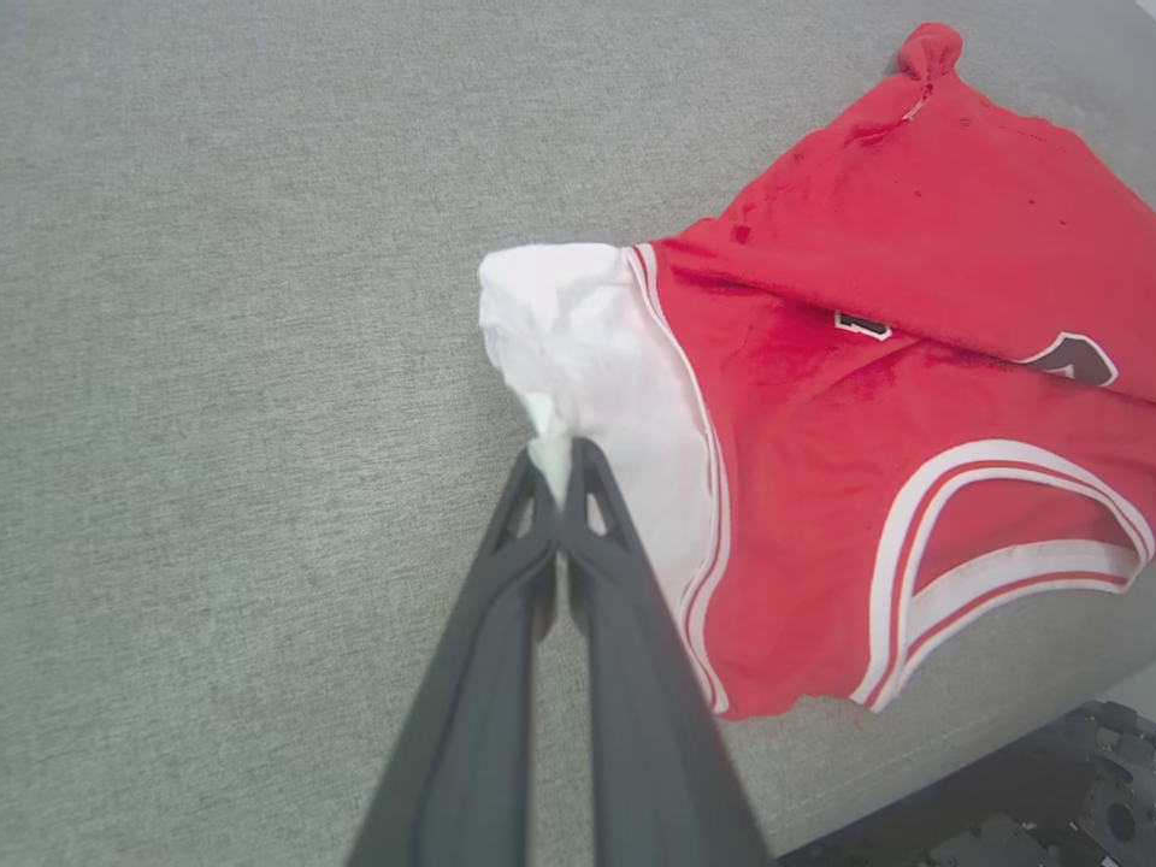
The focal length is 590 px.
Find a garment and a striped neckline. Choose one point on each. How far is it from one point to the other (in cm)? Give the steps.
Garment: pixel (847, 481), depth ≈ 22.7 cm
Striped neckline: pixel (1014, 530), depth ≈ 23.9 cm
Gap in the image plane ≈ 8.0 cm
Depth gap = 23.9 - 22.7 = 1.2 cm
Straight-line distance = √(gap in the image plane² + depth gap²) = √(8.0² + 1.2²) = 8.1 cm
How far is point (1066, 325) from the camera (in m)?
0.255
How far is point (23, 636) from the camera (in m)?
0.166
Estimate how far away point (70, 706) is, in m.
0.164
